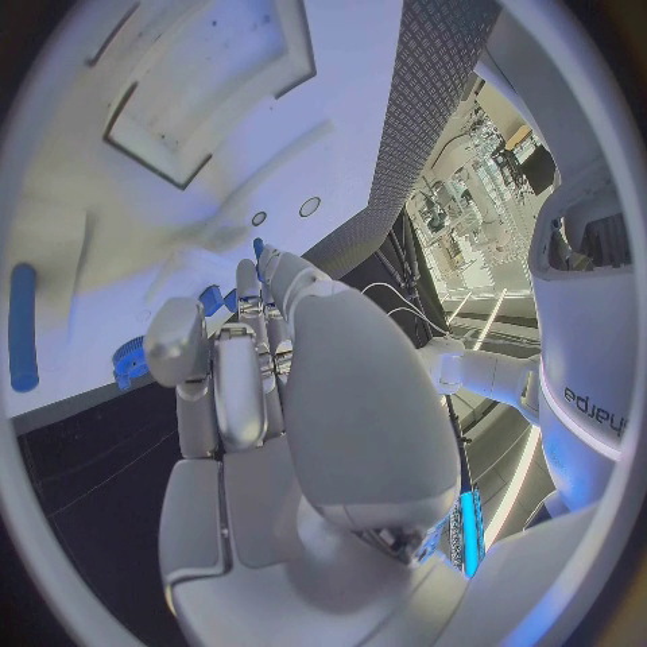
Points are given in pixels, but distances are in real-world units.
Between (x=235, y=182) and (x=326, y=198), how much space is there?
0.102 m

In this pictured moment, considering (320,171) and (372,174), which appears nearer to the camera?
(320,171)

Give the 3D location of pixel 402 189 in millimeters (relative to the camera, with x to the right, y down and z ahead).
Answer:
(139, -176, 251)

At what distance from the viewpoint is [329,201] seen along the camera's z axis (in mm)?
173

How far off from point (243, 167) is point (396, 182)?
23.2 centimetres

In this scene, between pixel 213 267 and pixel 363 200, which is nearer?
pixel 213 267

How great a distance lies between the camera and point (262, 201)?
11.5 centimetres

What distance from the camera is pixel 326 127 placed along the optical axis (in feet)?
0.298

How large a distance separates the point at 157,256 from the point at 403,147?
24.2cm

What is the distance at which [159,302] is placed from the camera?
12.4 centimetres

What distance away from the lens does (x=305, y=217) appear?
0.170 m

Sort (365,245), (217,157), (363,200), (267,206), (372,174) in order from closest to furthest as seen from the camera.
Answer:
(217,157) < (267,206) < (372,174) < (363,200) < (365,245)

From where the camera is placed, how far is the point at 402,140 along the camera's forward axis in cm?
14.2

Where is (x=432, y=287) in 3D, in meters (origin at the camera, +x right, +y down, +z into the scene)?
(0.960, -0.235, 1.347)

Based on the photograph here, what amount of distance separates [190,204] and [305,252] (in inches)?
7.31

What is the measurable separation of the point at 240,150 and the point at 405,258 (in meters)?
0.722

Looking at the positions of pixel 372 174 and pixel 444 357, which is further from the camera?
pixel 444 357

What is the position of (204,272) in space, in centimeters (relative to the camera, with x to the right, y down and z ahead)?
(-9.8, -3.5, 13.8)

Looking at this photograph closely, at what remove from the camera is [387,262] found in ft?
2.190

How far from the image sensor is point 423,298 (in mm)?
1334

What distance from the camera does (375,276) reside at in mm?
704

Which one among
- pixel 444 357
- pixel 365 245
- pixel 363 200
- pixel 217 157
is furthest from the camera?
pixel 365 245

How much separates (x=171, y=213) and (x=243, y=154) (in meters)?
0.047
